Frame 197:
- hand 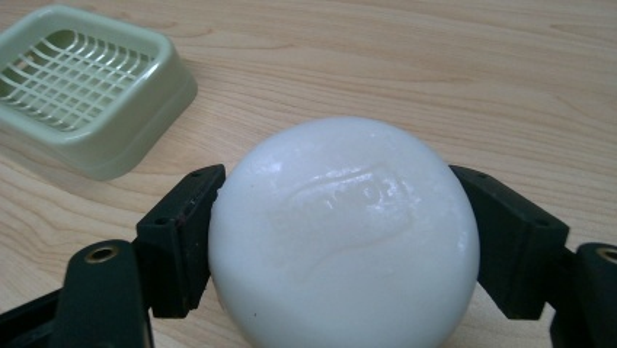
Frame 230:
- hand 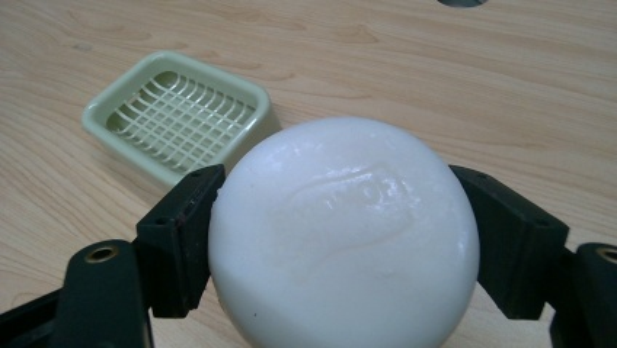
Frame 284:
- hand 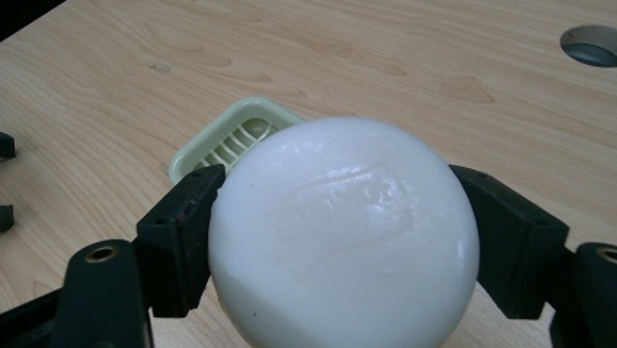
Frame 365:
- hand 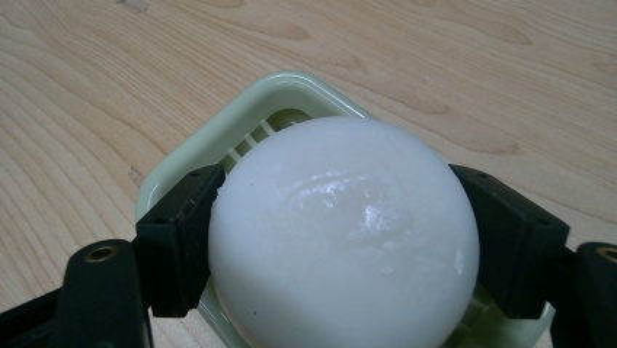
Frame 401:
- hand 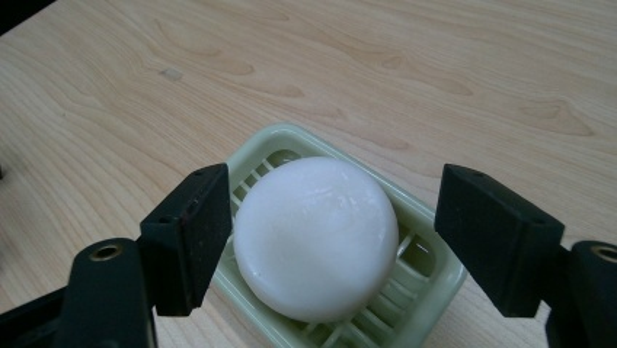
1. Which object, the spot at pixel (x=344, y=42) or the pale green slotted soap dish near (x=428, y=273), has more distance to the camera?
The spot at pixel (x=344, y=42).
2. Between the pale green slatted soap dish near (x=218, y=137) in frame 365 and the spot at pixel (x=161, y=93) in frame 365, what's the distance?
7 centimetres.
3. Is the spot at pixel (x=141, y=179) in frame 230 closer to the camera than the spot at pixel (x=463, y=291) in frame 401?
Nope.
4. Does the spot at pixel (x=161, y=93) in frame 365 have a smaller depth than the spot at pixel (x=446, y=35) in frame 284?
Yep.
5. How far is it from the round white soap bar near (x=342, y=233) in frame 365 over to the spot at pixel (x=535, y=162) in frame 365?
11 centimetres.
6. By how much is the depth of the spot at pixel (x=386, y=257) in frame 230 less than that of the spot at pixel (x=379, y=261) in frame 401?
4 centimetres.
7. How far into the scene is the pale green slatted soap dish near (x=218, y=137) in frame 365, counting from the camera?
12 centimetres.
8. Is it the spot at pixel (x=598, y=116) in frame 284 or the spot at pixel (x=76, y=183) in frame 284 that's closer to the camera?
The spot at pixel (x=598, y=116) in frame 284.
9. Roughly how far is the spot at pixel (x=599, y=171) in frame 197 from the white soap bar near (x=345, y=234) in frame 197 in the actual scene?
15 centimetres.
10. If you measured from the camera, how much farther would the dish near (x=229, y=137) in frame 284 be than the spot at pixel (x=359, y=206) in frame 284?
15 centimetres.
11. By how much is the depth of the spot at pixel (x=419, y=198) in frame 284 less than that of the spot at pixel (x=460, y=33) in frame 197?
13 centimetres.
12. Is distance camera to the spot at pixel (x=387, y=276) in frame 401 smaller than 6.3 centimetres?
Nope.
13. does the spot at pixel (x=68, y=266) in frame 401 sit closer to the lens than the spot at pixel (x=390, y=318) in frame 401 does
Nope.
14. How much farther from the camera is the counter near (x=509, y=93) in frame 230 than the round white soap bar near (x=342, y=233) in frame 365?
15 centimetres.
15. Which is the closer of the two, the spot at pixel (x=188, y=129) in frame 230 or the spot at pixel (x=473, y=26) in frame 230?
The spot at pixel (x=188, y=129) in frame 230.
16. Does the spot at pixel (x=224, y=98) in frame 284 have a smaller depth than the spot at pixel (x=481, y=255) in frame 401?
Nope.
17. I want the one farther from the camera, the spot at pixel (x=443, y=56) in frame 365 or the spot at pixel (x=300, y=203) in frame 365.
The spot at pixel (x=443, y=56) in frame 365.
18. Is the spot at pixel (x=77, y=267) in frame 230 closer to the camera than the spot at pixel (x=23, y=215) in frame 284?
Yep.
